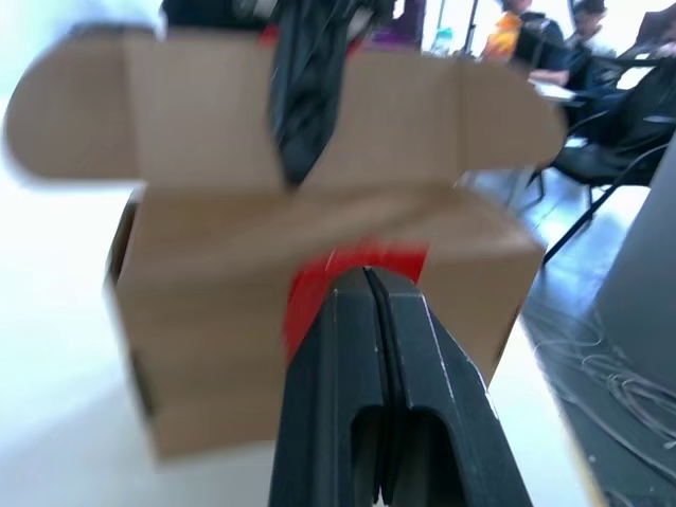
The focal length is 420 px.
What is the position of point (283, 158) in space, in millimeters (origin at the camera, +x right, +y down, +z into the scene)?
(-20, -35, 155)

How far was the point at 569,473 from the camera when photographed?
7.22 inches

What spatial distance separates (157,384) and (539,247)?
0.449 ft

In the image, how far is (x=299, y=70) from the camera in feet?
0.480

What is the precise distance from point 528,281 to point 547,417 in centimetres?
9.7

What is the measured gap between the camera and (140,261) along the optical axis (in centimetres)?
11.8

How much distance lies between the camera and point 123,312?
4.64 inches

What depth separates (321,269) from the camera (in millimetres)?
111

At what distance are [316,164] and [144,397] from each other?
103 mm

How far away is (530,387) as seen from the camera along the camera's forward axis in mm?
221

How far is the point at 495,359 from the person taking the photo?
0.190m

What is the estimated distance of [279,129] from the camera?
15.1 centimetres

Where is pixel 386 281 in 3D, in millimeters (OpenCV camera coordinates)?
(9, 5, 79)

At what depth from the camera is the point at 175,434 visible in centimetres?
15.8

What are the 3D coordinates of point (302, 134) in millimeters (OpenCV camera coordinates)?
(-13, -43, 152)
